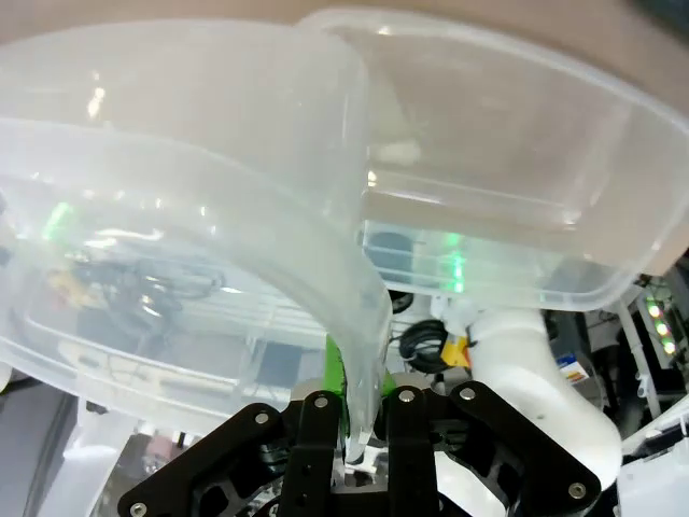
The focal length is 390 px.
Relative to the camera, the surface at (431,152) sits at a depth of 33.7cm.
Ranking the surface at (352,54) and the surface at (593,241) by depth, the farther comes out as the surface at (593,241).
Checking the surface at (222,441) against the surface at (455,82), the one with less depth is the surface at (222,441).
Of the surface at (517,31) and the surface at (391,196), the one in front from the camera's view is the surface at (517,31).
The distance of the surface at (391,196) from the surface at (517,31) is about 19.6cm.
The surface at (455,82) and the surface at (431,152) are 7.1cm apart.
